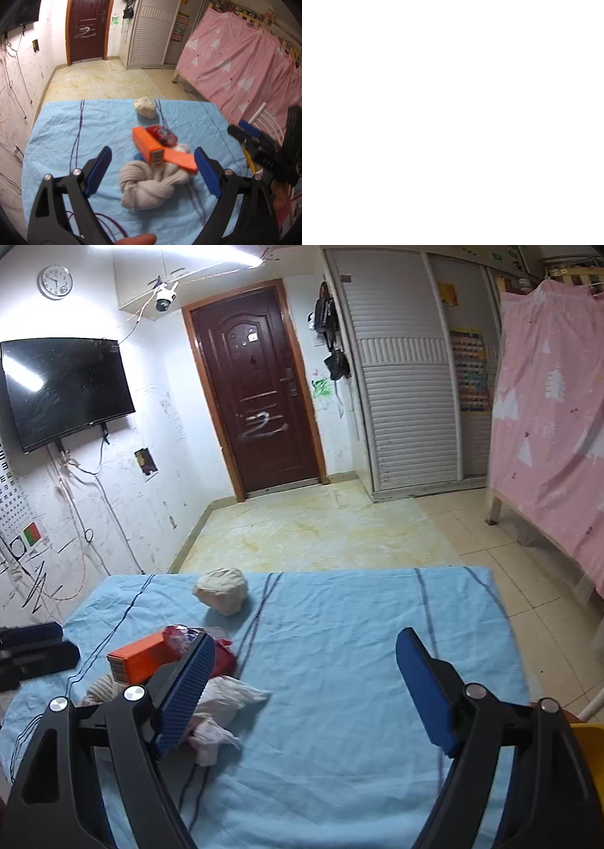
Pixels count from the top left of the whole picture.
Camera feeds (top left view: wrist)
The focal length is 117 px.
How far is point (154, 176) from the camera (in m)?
0.16
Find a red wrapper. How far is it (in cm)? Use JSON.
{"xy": [162, 135], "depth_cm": 20.6}
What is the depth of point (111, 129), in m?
0.24
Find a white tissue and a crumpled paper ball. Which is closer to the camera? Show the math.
White tissue: at (183, 148), depth ≈ 21.7 cm
Crumpled paper ball: at (145, 109), depth ≈ 25.5 cm
Comparison: 21.7 < 25.5
Closer to the camera: white tissue
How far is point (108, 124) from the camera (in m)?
0.24
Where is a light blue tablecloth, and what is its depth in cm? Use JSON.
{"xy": [75, 132], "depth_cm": 20.9}
